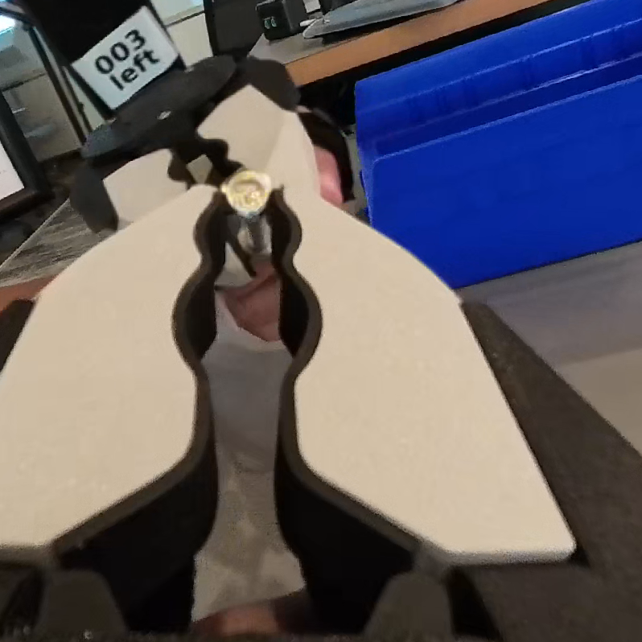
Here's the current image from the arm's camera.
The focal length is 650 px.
The spot at pixel (x=138, y=228) is how far from the camera? No need to be exact.
Answer: 0.11m
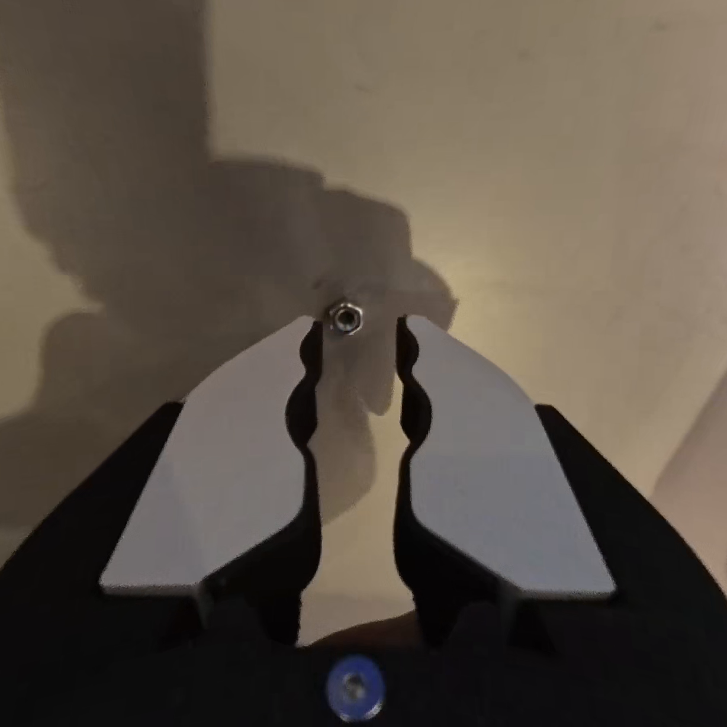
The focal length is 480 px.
The spot at pixel (x=280, y=626) is how far from the camera? No need to be exact.
Answer: 0.21m
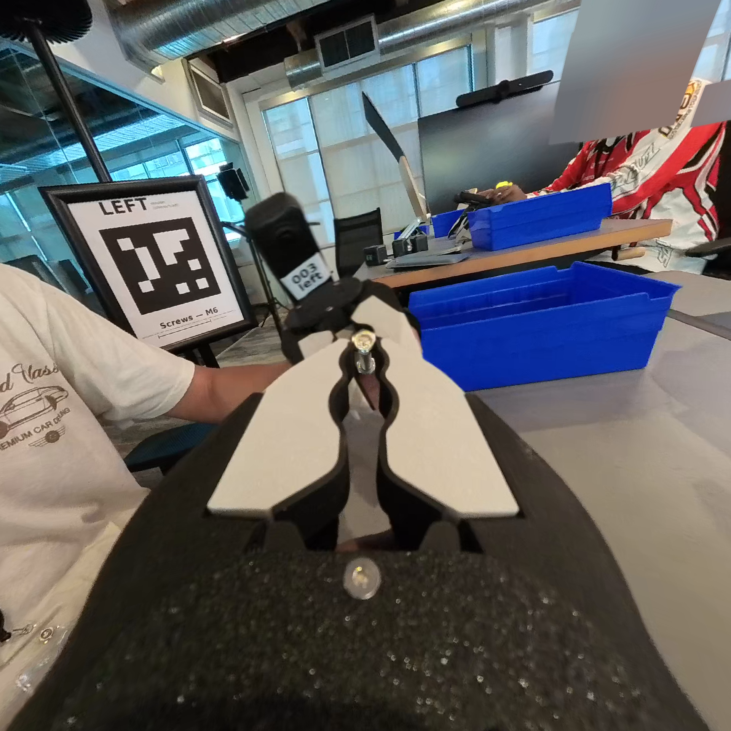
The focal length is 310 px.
The spot at pixel (x=214, y=305) is how far from the camera? No need to be exact.
Answer: 0.65m
